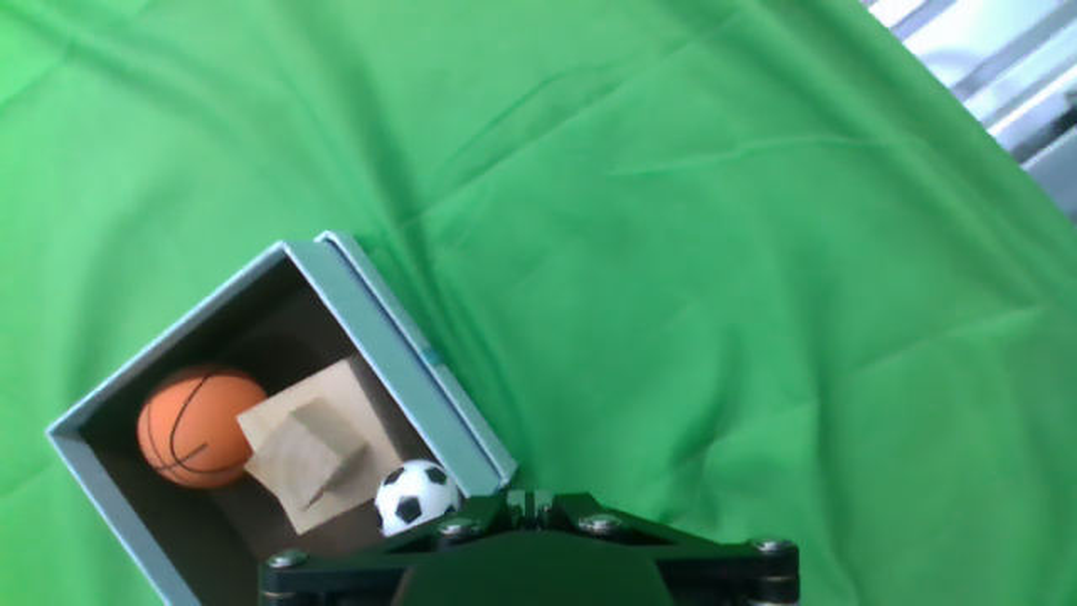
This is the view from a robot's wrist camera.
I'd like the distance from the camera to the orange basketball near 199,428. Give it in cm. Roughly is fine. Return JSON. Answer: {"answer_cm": 35}
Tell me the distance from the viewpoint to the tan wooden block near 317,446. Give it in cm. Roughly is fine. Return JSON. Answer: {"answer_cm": 31}
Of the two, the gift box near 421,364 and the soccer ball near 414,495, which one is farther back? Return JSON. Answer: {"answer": "gift box"}
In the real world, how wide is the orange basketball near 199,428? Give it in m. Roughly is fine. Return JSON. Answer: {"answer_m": 0.05}
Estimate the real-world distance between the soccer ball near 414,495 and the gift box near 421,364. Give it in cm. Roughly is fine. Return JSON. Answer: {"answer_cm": 8}
